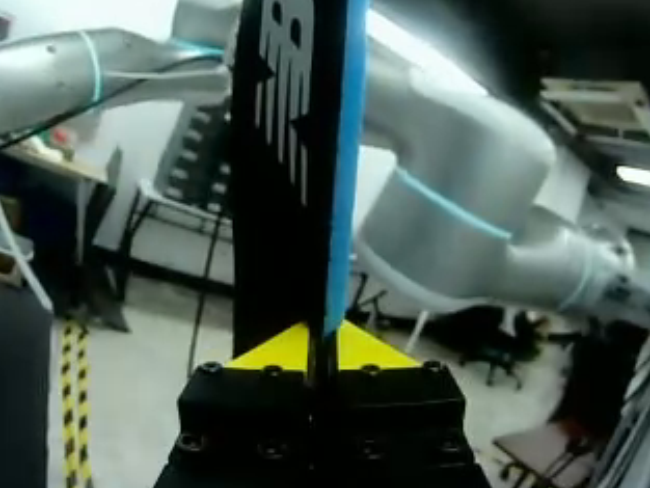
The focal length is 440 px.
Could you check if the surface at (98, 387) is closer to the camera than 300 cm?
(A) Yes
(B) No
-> (A) Yes
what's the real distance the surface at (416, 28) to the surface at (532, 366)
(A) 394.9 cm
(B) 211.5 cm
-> (A) 394.9 cm
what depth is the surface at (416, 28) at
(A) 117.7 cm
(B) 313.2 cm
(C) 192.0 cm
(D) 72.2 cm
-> (B) 313.2 cm
